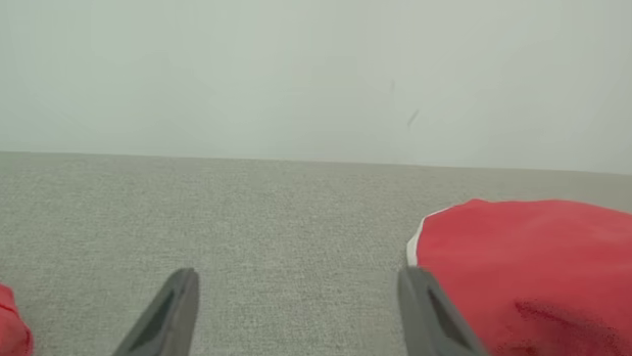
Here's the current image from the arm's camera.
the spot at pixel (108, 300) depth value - 243 millimeters
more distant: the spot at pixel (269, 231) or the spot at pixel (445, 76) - the spot at pixel (445, 76)
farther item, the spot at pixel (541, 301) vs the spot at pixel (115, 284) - the spot at pixel (115, 284)
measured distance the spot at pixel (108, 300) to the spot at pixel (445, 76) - 516 millimeters
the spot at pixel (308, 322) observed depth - 242 millimeters
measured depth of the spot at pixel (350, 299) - 263 millimeters
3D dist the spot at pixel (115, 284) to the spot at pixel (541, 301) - 206 millimeters
